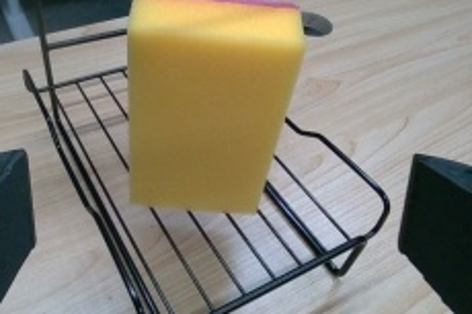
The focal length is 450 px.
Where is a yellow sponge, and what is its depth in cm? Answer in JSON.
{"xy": [216, 48], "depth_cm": 17.0}
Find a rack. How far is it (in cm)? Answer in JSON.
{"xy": [200, 261], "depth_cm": 26.2}
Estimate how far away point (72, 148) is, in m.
0.309
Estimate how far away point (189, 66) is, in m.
0.176
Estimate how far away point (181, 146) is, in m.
0.205
